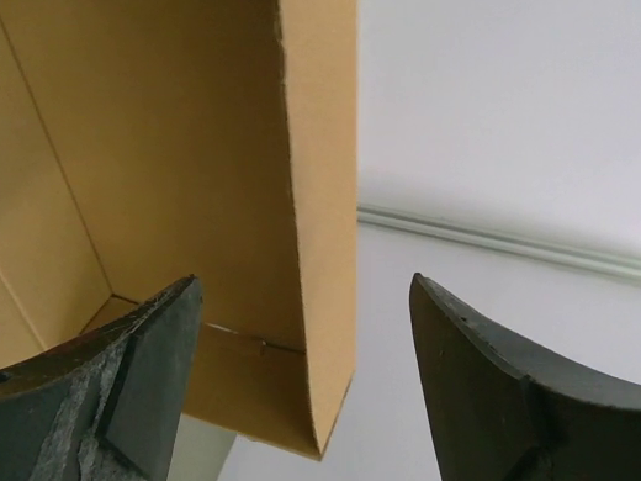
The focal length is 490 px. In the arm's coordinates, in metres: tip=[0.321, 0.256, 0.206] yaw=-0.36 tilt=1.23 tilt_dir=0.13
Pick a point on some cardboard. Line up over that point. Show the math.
Cardboard: at (139, 82)
Going straight down, the gripper lands: left of the image
Error right in the image: about 0.065 m
Error up in the image: about 0.046 m
Image right, in the arm's axes = (cos(yaw), sin(yaw)) = (cos(-0.36), sin(-0.36)) = (0.936, -0.352)
Image up, in the arm's axes = (-sin(yaw), cos(yaw)) = (0.352, 0.936)
Move = error right * image right + error up * image up = 0.065 * (0.936, -0.352) + 0.046 * (0.352, 0.936) = (0.077, 0.020) m
New position = tip + move = (0.321, 0.256) + (0.077, 0.020) = (0.398, 0.276) m
Length of the move = sqrt(0.077^2 + 0.020^2) = 0.080 m
Lined up to begin with (within 0.02 m)? 0.080 >= 0.02, so no
